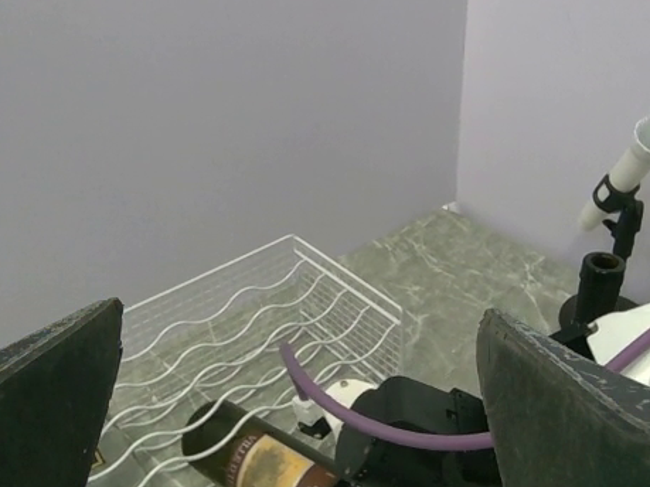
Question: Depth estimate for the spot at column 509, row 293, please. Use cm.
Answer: approximately 88.5 centimeters

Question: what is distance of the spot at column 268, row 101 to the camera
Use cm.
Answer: approximately 79.1 centimeters

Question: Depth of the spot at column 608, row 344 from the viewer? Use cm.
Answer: approximately 33.4 centimeters

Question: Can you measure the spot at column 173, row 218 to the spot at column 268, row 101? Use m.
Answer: approximately 0.194 meters

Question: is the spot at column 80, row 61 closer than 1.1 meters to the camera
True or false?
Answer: true

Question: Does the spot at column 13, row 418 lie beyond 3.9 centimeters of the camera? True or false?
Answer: true

